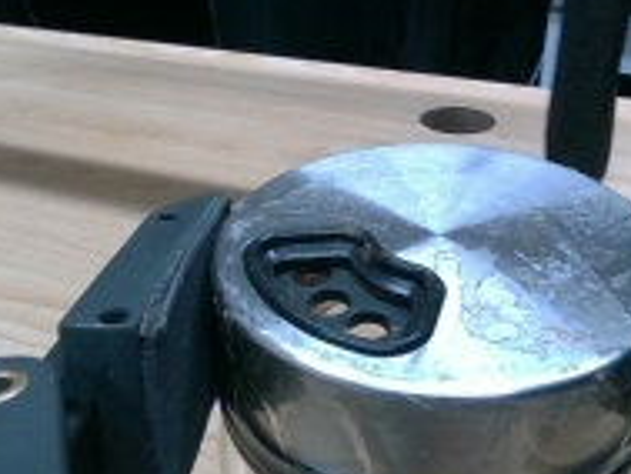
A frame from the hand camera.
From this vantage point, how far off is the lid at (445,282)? The depth is 6.9 centimeters.
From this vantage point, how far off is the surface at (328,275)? The depth is 7.4 centimeters.
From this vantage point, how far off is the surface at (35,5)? The depth is 158.0 centimeters.
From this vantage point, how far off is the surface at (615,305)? The depth is 6.7 centimeters.
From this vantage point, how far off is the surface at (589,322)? The depth is 6.5 centimeters.
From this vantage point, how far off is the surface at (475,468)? The depth is 6.1 centimeters.
